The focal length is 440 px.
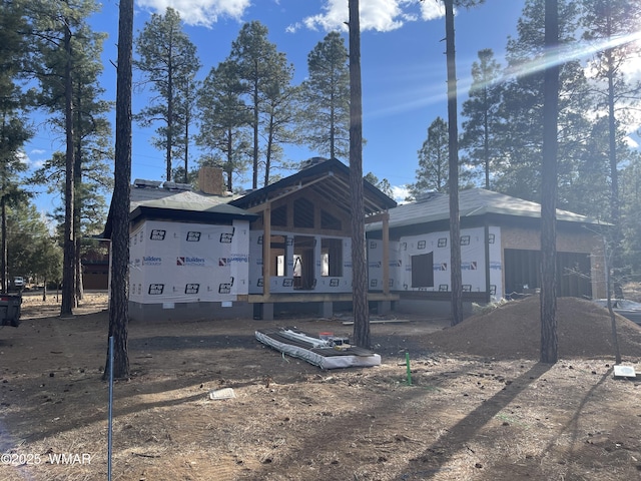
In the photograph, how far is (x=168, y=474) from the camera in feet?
11.4

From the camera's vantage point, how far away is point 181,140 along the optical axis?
96.8 feet

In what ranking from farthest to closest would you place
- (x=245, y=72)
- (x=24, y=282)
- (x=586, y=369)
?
(x=24, y=282) → (x=245, y=72) → (x=586, y=369)

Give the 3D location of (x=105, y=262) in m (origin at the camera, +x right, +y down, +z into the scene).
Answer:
(-22.14, 2.22, 44.94)

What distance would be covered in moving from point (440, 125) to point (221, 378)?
3399 cm

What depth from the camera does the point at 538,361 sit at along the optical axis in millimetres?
8695

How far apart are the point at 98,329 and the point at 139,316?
1.43 meters

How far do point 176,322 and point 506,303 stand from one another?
1058 cm

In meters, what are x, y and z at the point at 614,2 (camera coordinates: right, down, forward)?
(13.90, -11.24, 20.61)

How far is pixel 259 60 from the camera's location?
2794cm

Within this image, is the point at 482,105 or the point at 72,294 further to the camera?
the point at 482,105

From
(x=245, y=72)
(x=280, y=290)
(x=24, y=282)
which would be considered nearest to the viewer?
(x=280, y=290)

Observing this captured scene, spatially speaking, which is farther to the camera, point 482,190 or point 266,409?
point 482,190

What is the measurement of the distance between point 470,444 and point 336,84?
89.8 ft

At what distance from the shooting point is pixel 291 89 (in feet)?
92.4

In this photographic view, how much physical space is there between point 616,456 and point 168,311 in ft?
45.1

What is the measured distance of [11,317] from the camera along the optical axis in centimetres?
1095

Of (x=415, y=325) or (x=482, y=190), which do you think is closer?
(x=415, y=325)

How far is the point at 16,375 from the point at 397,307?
16.0 m

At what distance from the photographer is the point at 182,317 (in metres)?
15.3

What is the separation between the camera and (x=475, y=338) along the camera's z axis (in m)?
10.5

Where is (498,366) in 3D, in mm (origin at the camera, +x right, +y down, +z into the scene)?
(3345, 2365, 8203)

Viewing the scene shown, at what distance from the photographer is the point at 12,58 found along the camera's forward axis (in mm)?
16766
